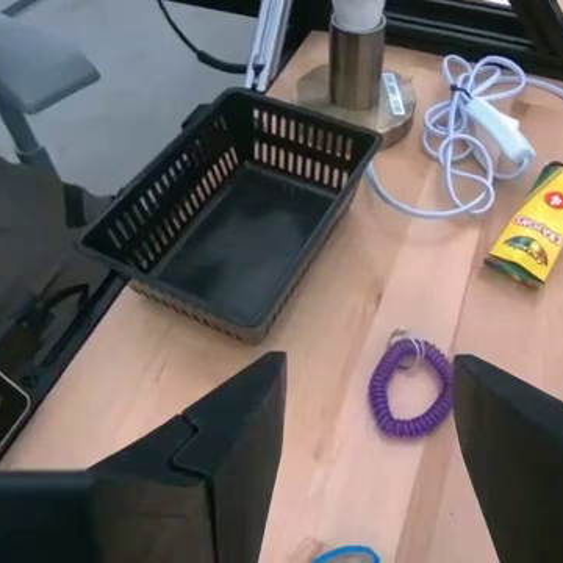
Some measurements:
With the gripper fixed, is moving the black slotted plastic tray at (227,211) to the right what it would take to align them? yes
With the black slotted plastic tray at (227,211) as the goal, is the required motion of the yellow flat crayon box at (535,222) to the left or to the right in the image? left
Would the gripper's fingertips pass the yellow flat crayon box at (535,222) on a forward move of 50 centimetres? yes
